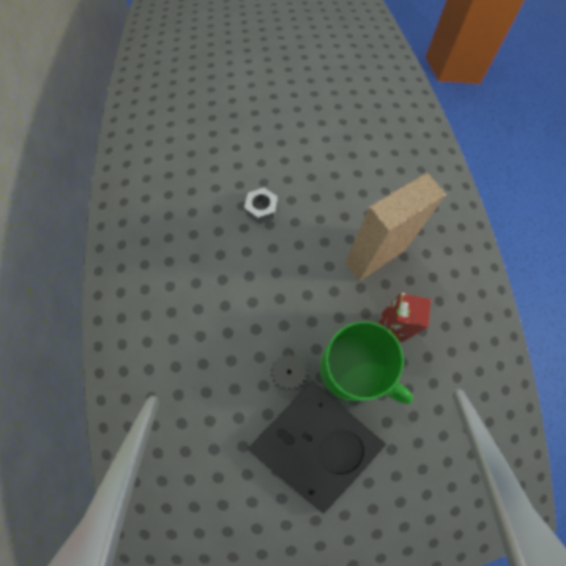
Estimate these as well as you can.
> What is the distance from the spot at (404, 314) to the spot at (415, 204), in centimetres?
11.0 centimetres
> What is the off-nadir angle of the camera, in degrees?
19 deg
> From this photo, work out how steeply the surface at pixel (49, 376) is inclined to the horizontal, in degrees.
90 deg
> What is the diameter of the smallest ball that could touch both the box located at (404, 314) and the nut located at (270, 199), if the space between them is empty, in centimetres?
18.3 centimetres
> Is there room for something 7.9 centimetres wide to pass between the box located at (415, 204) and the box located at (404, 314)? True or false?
false
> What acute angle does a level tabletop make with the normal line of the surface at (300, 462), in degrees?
90 deg
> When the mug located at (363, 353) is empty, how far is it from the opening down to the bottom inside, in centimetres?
6.6 centimetres
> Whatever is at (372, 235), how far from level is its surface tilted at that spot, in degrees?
90 deg
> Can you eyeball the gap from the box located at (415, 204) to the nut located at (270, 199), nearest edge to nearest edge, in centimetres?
10.9 centimetres
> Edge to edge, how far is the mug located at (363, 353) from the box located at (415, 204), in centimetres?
6.7 centimetres
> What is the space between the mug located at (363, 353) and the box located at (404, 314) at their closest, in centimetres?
0.7 centimetres
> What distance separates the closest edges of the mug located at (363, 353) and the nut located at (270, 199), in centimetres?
17.5 centimetres
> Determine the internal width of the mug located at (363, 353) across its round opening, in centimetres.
7.7 centimetres
